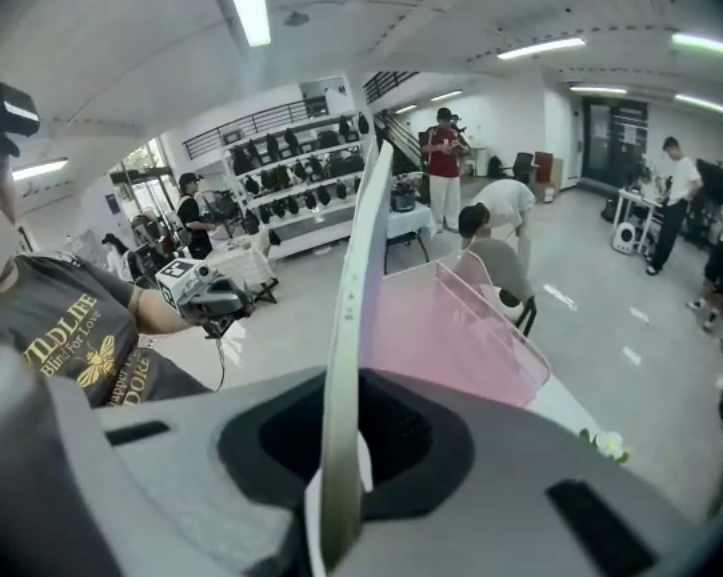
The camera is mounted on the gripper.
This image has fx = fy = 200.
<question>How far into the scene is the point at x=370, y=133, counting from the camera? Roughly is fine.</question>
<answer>roughly 93 in</answer>
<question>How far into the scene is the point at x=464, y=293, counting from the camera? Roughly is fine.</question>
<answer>roughly 15 in</answer>
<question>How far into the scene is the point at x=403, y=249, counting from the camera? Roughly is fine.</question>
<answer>roughly 106 in</answer>
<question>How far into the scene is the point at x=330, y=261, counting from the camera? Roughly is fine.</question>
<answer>roughly 109 in</answer>
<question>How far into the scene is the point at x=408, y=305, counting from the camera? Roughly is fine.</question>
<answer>roughly 17 in</answer>
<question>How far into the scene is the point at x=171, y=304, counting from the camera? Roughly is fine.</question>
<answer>roughly 11 in</answer>
